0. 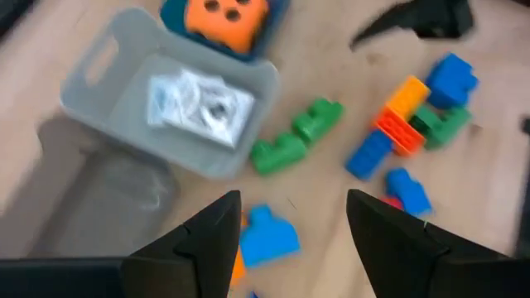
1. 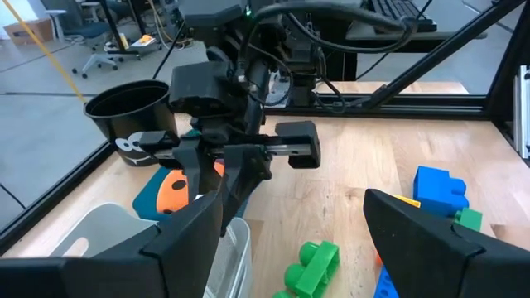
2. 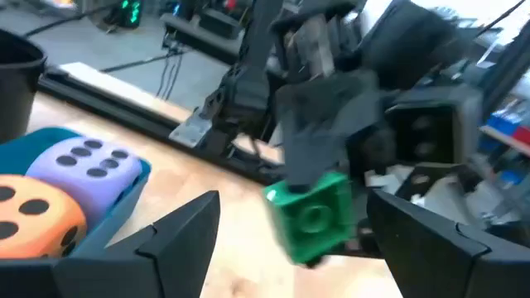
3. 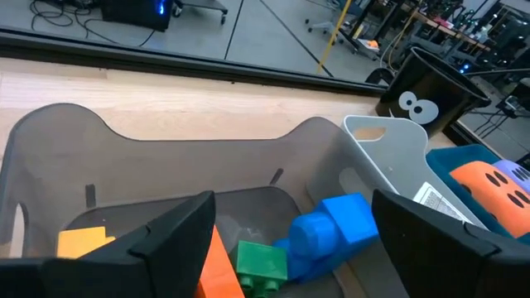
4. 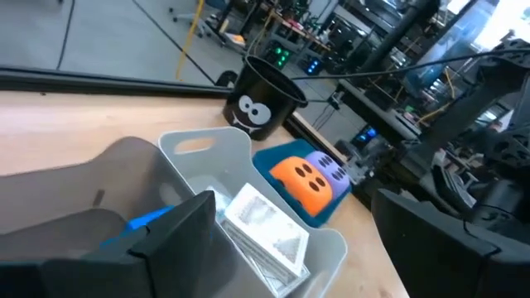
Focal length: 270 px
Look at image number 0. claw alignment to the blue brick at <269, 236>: 1 centimetre to the left, 13 centimetres down
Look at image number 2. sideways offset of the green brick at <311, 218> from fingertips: 1 centimetre to the right
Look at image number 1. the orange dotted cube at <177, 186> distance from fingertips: 24 centimetres
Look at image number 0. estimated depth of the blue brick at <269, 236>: 29 centimetres
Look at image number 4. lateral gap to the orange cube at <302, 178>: 3 centimetres to the right
